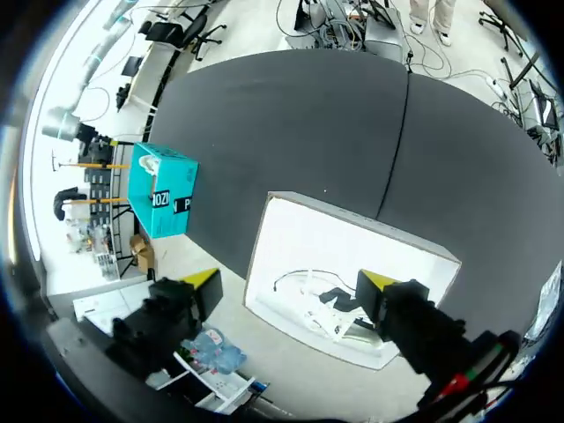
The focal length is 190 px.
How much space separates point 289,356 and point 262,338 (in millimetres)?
334

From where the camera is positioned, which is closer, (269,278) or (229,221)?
(269,278)

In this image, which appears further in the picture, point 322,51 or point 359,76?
point 322,51

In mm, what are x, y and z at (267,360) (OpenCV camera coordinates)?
(-204, 1690, 1515)

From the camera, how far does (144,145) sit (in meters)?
0.559

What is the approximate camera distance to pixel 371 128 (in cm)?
34.1

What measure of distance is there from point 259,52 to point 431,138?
181.8 centimetres

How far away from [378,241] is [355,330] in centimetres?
20.2

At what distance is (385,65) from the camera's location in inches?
11.79

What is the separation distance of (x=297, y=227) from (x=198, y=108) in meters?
0.589

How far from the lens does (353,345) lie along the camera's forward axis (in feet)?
1.112

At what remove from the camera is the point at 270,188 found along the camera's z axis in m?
0.462

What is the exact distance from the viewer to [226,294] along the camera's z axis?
1.681m

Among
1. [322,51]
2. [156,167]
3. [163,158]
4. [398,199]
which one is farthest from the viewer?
[156,167]

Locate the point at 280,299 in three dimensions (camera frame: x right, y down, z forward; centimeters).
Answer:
(-1.3, 22.2, 40.9)

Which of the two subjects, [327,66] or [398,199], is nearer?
[398,199]

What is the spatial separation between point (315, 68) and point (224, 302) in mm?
2056

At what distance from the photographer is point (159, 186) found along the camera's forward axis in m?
0.481

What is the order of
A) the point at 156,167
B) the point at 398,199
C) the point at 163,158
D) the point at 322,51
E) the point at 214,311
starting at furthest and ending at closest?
1. the point at 214,311
2. the point at 156,167
3. the point at 163,158
4. the point at 322,51
5. the point at 398,199

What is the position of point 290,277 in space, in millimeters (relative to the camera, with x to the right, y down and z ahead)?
(10, 160, 406)

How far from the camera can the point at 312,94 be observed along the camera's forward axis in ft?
1.288

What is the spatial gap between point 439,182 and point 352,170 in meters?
0.197

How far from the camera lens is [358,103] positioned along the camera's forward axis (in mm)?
347
